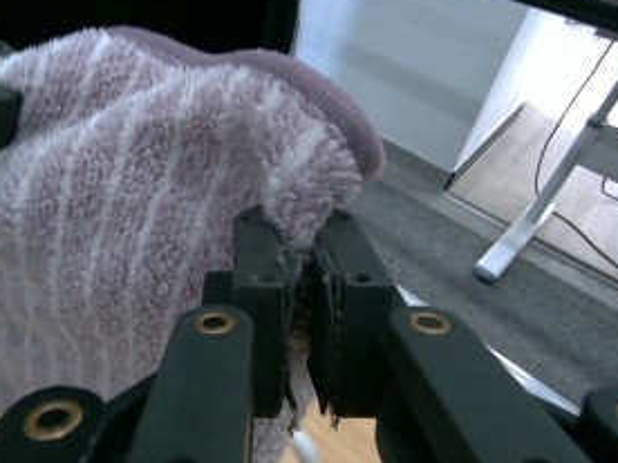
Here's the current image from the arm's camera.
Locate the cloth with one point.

(133, 227)

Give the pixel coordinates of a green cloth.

green cloth not visible

